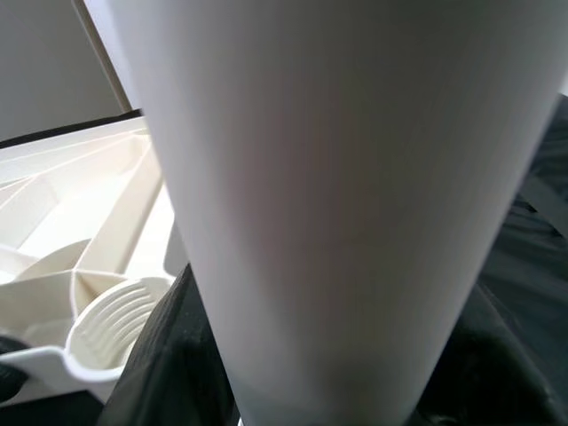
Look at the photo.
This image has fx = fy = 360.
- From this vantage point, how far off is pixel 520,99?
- Roughly 42 mm.
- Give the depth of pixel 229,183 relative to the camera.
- Estimated at 47 mm.
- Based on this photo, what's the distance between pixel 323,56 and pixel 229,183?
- About 19 mm, straight-line.
